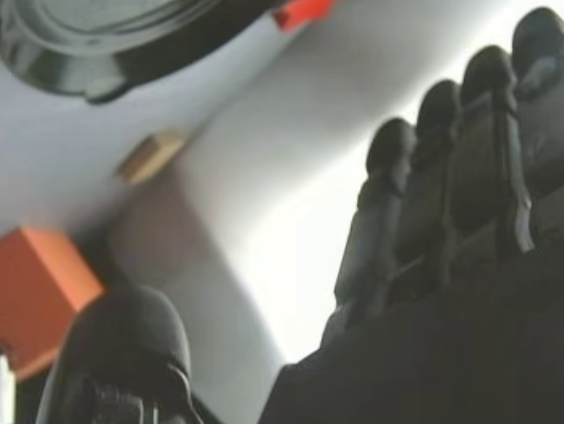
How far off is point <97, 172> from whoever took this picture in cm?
Around 48.6 cm
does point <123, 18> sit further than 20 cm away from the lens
Yes
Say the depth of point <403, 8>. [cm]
Around 41.4 cm
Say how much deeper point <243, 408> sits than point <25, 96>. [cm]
Around 35.5 cm
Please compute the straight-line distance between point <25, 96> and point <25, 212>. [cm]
Around 18.8 cm
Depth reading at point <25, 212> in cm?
Around 47.5 cm
